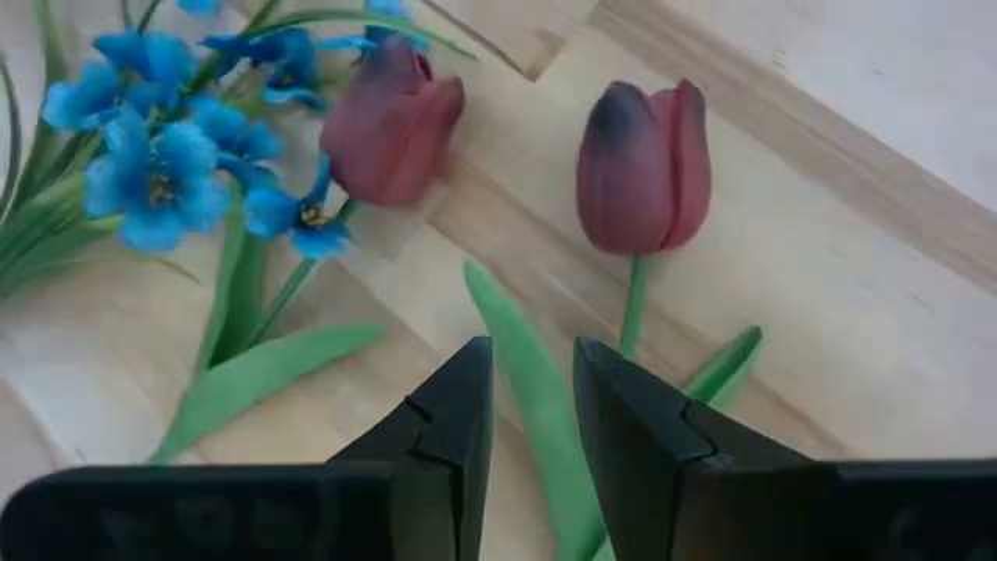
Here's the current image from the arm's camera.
If the gripper pulled the bloom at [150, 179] sideways toward itself, which way would the bloom slide, right or left, from the camera's view?
right
In the camera image, if the gripper moves a little to the left, is it moving away from or toward the bloom?
toward
